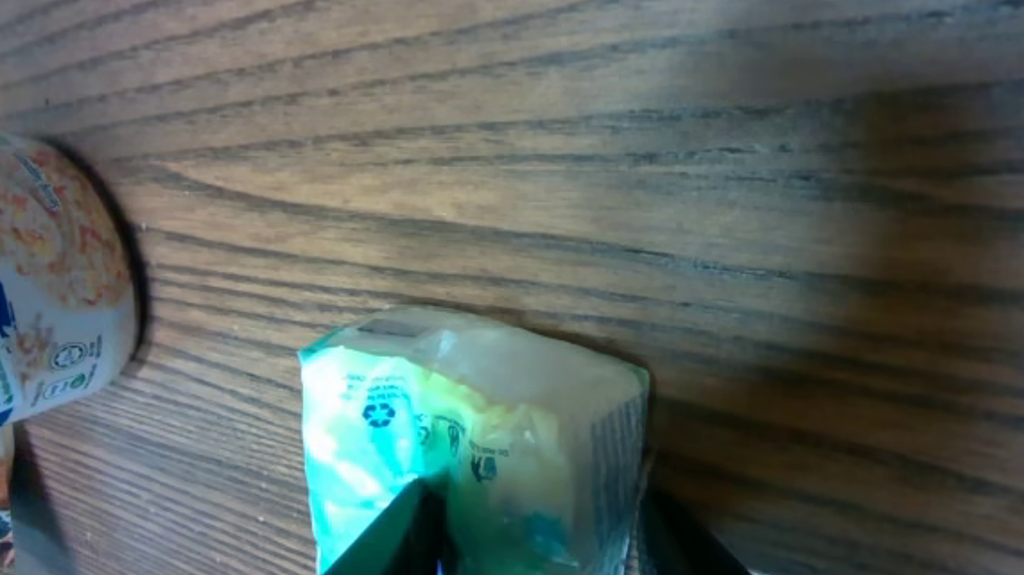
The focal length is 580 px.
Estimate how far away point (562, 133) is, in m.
0.087
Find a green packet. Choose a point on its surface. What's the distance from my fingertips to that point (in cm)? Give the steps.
Where the fingertips would meet: at (554, 517), depth ≈ 9.5 cm
Green packet: at (472, 405), depth ≈ 8.0 cm
Forward = object depth − fingertip depth = 8.0 − 9.5 = -1.5 cm
Right of the fingertips ≈ -1.1 cm
Down from the fingertips ≈ -2.1 cm
Straight-line distance = √(forward² + right² + down²) = √((-1.5)² + (-1.1)² + (-2.1)²) = 2.8 cm
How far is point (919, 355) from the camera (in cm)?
7.5
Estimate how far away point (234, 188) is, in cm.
11.8
